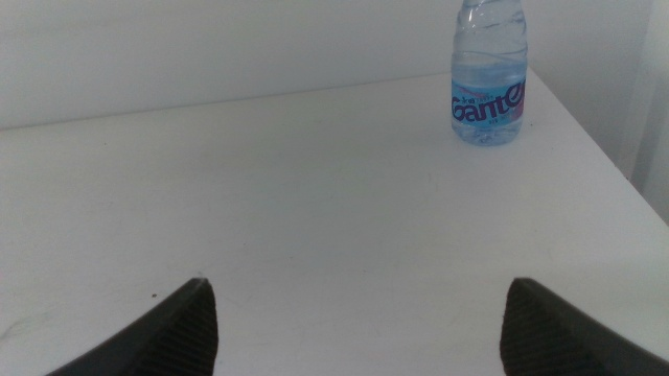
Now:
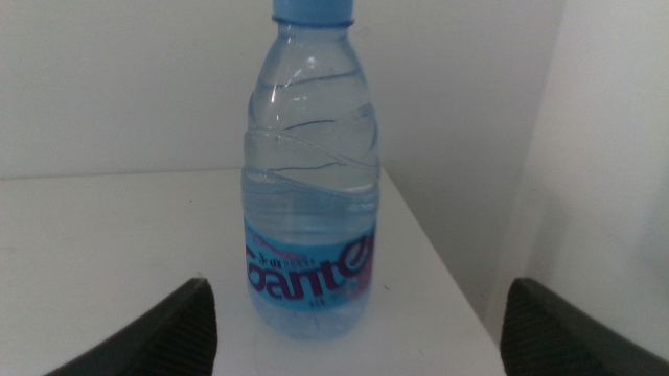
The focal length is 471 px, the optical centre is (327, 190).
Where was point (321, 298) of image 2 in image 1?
[495, 118]
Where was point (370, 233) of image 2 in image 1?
[522, 82]
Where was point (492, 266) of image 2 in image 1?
[617, 141]
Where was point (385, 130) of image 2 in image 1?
[526, 36]
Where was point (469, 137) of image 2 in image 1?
[594, 36]
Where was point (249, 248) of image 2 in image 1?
[455, 97]
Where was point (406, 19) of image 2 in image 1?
out of view
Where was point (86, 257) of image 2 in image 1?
[352, 121]
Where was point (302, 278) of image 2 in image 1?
[486, 107]
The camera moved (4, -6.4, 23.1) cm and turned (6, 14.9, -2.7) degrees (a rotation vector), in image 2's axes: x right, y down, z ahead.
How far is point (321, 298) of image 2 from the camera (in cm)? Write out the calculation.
Same point in image 1: (495, 118)
Lens distortion: small
With the camera's turn undone = (495, 118) rotated by (-6, -14.9, 2.7) degrees = (367, 175)
Shift in y = 175 − 298 = -123 px
Pixels from centre = 175 − 190 = -15 px
Depth = (focal length × move down − pixels from centre × move ahead) ÷ shift = (471 × (-6.4) − (-15) × 23.1) ÷ (-123) = (-3014.4 − (-346.5)) ÷ (-123) = -2667.9 ÷ (-123) = 21.7 cm
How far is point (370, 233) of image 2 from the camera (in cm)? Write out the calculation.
Same point in image 1: (522, 82)
Lens distortion: small
With the camera's turn undone = (522, 82) rotated by (-6, -14.9, 2.7) degrees = (391, 144)
Shift in y = 144 − 233 = -89 px
Pixels from centre = 144 − 190 = -46 px
Depth = (focal length × move down − pixels from centre × move ahead) ÷ shift = (471 × (-6.4) − (-46) × 23.1) ÷ (-89) = (-3014.4 − (-1062.6)) ÷ (-89) = -1951.8 ÷ (-89) = 21.9 cm
